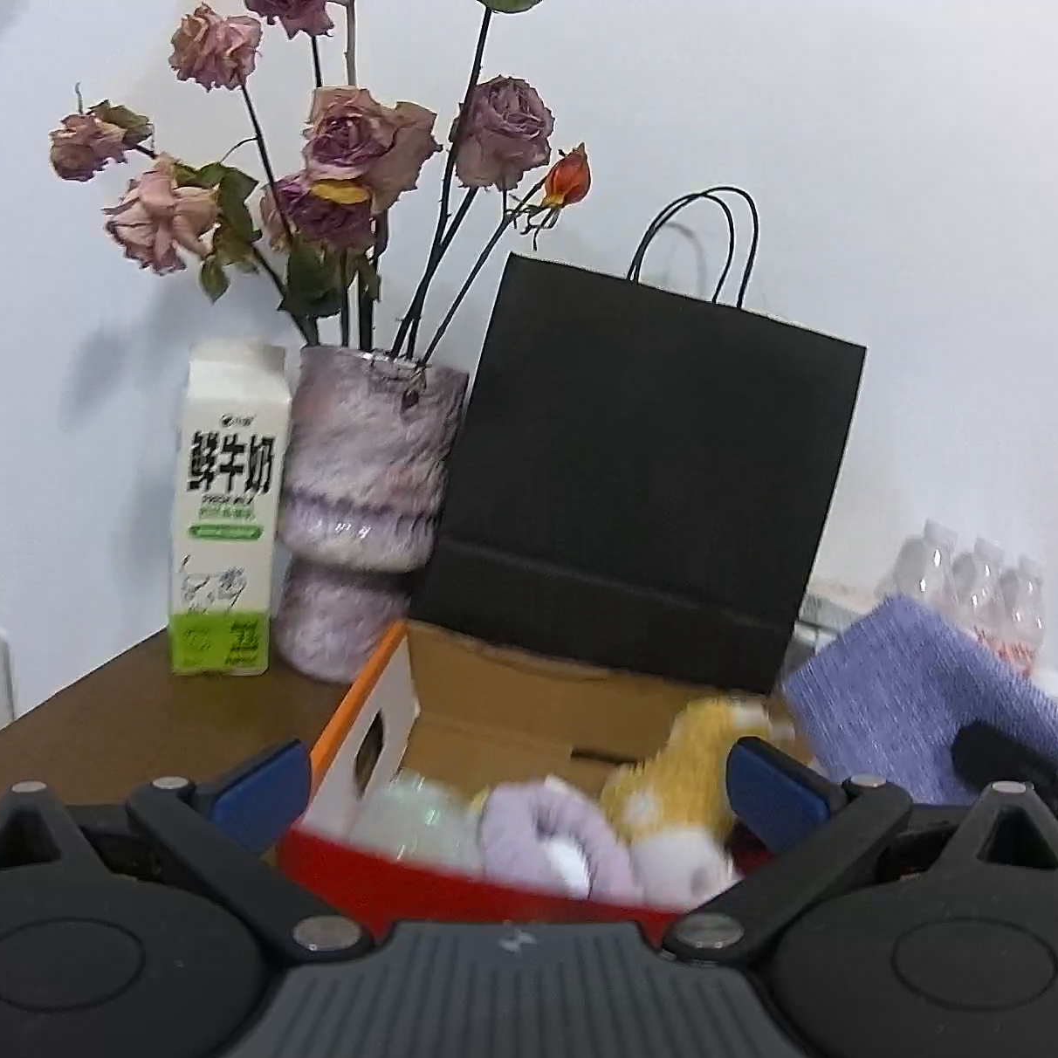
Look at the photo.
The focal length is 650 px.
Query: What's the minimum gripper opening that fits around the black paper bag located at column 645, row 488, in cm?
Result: Somewhere near 24.9 cm.
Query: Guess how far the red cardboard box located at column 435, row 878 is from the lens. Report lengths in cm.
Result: The camera is 20.6 cm from the red cardboard box located at column 435, row 878.
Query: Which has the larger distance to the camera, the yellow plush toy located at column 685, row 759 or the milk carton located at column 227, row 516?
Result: The milk carton is further.
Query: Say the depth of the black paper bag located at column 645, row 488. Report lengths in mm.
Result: Roughly 411 mm.
